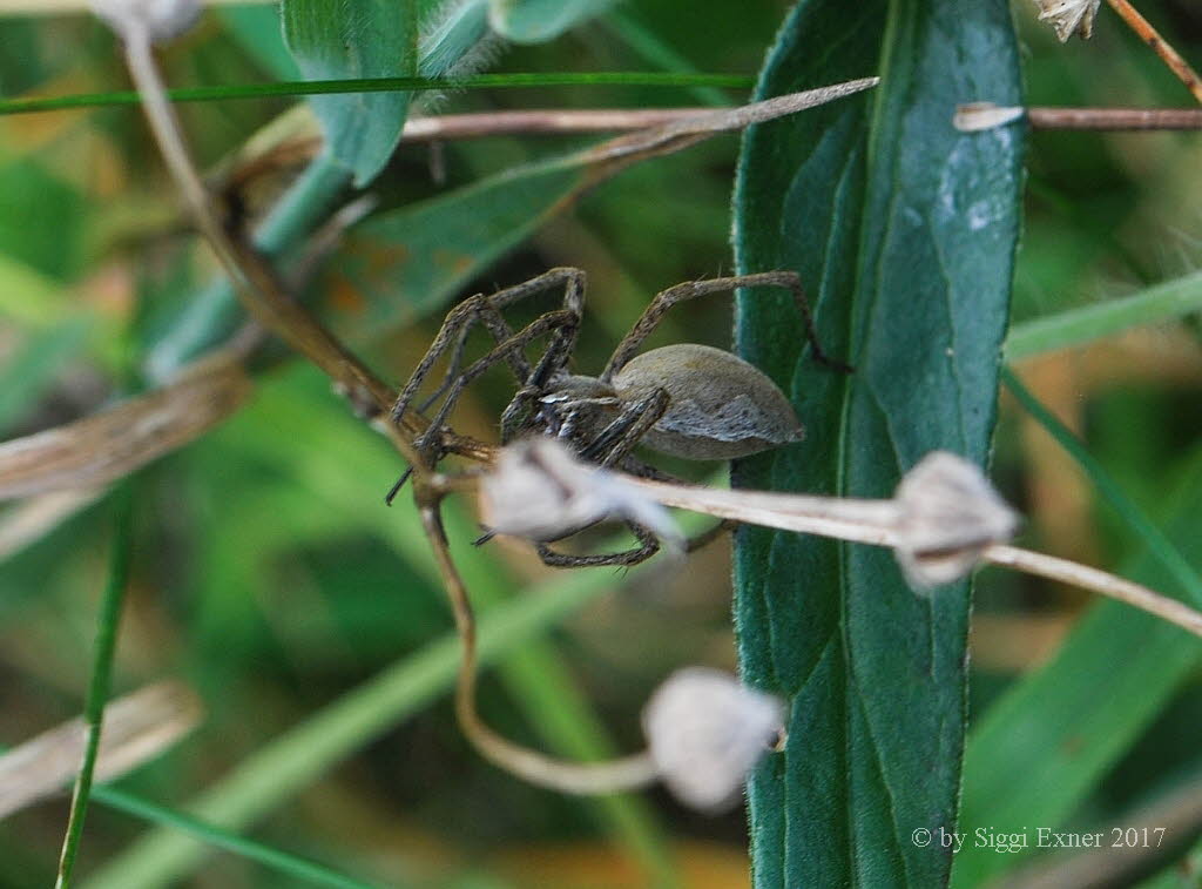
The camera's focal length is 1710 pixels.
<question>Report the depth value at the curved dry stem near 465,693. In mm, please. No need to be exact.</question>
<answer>123 mm</answer>
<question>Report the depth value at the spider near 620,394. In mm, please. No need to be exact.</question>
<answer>117 mm</answer>
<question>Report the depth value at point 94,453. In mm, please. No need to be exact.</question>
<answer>129 mm</answer>
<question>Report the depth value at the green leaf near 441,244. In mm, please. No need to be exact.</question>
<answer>131 mm</answer>
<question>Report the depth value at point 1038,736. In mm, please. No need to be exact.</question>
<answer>136 mm</answer>
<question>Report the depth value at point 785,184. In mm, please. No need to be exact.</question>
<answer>108 mm</answer>
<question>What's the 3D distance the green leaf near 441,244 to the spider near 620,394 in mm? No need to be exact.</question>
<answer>23 mm</answer>
